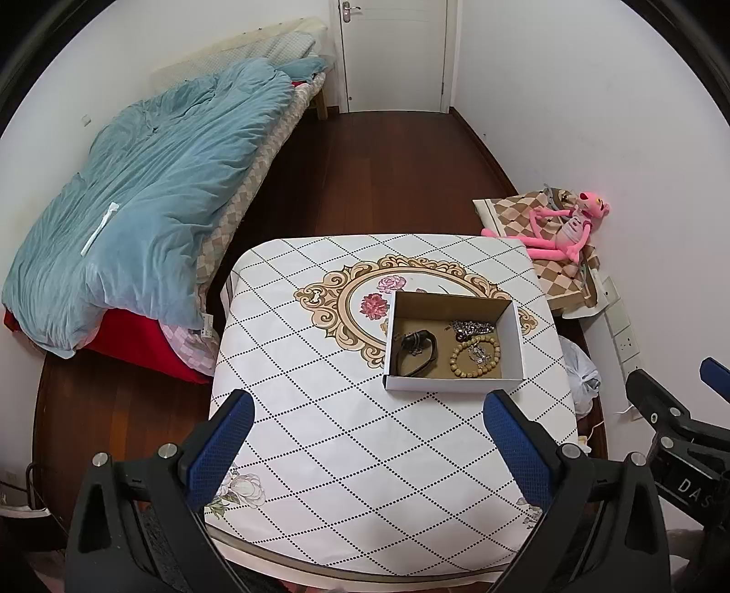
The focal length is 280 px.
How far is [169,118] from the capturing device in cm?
106.1

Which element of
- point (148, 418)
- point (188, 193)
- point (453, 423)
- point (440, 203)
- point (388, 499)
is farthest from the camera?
point (440, 203)

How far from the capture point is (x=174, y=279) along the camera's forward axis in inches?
16.03

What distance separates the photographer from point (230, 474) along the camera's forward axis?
31.7 centimetres

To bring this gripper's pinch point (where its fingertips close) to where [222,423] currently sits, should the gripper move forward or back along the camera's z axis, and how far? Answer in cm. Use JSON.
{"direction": "back", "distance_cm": 4.7}

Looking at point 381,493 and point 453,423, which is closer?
point 381,493

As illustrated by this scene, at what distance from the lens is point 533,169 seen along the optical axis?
986 mm

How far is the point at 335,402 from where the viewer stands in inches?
14.70

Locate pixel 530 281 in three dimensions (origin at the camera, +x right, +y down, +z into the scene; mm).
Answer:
(309, -54, 462)

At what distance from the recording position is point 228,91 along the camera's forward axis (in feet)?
3.297

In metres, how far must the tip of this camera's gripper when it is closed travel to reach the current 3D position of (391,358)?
0.266

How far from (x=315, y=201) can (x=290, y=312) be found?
100.1cm

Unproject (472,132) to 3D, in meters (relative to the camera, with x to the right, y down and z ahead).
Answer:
(0.747, -1.256, 1.587)

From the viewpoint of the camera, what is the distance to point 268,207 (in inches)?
50.53

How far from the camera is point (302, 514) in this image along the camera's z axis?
0.955 ft

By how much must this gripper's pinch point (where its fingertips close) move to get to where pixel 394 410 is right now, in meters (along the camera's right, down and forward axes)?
(0.039, 0.102, 0.234)

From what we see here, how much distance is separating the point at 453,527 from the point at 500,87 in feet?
5.912

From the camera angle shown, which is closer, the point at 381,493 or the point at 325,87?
the point at 381,493

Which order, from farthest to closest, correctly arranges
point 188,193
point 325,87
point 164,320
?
point 325,87, point 188,193, point 164,320

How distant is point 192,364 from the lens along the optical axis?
1.772 ft

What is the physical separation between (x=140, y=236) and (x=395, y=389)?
513mm

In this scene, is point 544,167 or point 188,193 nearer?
point 188,193

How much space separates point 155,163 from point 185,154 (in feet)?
0.664

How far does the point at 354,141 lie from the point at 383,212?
809 mm

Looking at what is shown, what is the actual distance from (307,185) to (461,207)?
79.9 cm

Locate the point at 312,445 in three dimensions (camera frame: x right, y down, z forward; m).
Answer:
(-0.073, 0.183, 0.342)

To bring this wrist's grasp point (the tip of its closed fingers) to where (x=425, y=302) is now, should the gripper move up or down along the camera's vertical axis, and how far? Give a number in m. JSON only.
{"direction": "up", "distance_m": 0.046}
